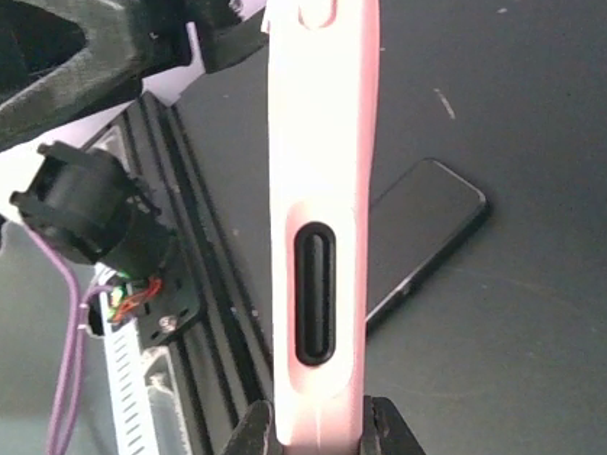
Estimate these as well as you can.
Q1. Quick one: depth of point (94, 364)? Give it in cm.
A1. The camera is 54.7 centimetres from point (94, 364).

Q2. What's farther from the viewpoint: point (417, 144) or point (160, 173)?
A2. Point (160, 173) is farther.

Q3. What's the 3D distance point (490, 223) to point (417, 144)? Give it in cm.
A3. About 10.5 centimetres, straight-line.

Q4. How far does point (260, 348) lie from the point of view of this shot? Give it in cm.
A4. Looks like 44.7 centimetres.

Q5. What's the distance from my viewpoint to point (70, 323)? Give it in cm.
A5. Around 57.7 centimetres.

